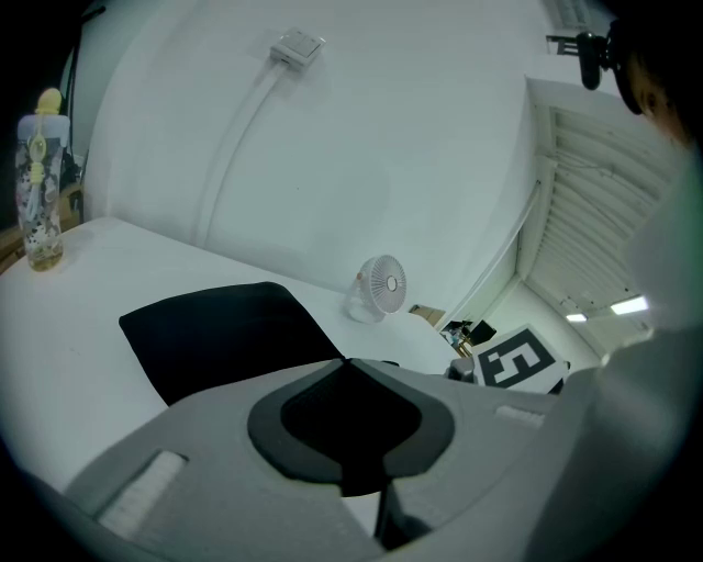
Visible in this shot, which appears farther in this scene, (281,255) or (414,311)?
(414,311)

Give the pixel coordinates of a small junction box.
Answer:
(298, 47)

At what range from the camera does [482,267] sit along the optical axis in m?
1.296

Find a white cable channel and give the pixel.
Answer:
(236, 144)

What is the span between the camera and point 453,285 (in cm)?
114.6

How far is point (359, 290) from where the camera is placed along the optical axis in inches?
14.75

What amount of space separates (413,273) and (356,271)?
0.344m

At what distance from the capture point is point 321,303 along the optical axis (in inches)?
15.94

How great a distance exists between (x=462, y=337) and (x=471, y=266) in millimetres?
2361

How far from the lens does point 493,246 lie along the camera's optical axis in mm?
1187

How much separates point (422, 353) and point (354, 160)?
0.582m

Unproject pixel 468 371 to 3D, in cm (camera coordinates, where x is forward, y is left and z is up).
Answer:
(11.0, -9.9, -7.8)

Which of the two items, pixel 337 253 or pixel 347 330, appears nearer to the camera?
pixel 347 330

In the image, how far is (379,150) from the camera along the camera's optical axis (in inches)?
15.83

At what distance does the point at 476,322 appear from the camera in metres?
3.241

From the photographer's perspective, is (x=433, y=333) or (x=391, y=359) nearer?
(x=391, y=359)

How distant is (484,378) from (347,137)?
1.706ft

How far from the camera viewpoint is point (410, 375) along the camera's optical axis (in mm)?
80

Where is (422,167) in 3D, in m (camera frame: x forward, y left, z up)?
(0.485, -0.253, 0.385)
